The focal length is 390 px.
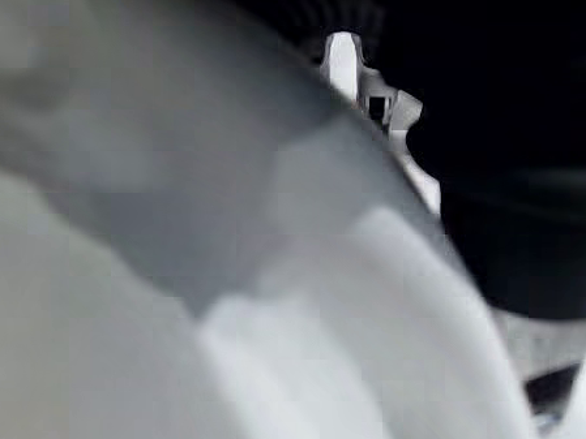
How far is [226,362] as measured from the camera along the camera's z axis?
74mm

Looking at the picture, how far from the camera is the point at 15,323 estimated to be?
81mm

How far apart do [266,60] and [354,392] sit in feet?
0.215

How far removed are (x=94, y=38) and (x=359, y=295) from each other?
7.0 cm

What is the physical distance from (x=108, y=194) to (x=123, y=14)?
0.113ft

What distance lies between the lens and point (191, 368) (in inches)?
2.92

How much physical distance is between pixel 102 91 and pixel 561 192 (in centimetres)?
8.1

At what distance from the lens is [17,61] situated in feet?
0.270

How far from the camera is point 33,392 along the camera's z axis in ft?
0.254

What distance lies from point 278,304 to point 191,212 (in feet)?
0.081

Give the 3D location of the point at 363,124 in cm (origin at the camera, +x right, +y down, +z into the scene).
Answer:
(1.4, -1.8, 7.5)

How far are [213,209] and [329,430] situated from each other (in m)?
0.047

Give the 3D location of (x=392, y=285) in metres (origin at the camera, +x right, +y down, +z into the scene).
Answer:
(0.018, 0.012, 0.071)

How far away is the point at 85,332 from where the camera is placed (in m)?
0.080

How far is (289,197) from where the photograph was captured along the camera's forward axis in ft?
0.251

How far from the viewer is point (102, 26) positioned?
3.17 inches

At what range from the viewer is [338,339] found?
0.242ft

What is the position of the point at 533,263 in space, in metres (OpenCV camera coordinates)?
(0.037, 0.007, 0.057)
